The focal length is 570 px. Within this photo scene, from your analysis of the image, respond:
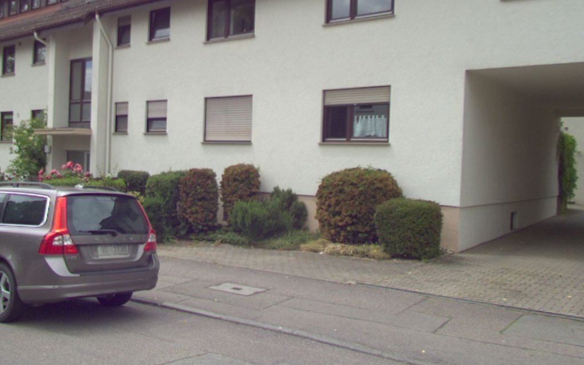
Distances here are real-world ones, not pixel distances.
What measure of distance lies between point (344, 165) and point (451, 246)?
2.82 meters

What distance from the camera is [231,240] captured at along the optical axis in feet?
44.0

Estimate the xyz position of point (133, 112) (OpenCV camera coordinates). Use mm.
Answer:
(-4914, -2096, 17301)

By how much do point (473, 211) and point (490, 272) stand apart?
257 centimetres

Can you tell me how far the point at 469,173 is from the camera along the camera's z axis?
12524mm

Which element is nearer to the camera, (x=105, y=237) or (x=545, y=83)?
(x=105, y=237)

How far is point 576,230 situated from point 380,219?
8.31 meters

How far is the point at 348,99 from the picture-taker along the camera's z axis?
13549 mm

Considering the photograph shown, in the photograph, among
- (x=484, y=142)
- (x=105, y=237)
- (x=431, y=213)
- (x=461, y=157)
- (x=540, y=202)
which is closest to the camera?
(x=105, y=237)

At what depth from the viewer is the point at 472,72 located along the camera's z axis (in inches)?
486

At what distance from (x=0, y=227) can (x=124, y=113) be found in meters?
12.0

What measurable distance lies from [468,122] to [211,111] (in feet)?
21.9

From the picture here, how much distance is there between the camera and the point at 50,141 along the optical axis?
19.0m

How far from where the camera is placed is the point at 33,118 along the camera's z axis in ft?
70.1

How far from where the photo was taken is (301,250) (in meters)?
12.5

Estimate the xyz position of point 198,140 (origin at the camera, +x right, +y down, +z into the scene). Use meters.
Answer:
(-2.63, -1.14, 15.88)

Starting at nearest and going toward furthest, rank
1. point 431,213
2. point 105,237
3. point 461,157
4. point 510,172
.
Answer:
1. point 105,237
2. point 431,213
3. point 461,157
4. point 510,172

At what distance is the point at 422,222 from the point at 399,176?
1.99m

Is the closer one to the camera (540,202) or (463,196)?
(463,196)

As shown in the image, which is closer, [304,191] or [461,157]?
[461,157]

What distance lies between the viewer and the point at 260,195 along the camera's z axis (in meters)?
14.5

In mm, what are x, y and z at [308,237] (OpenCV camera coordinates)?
(331, 1173, 12978)

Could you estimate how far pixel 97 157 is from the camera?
17702mm
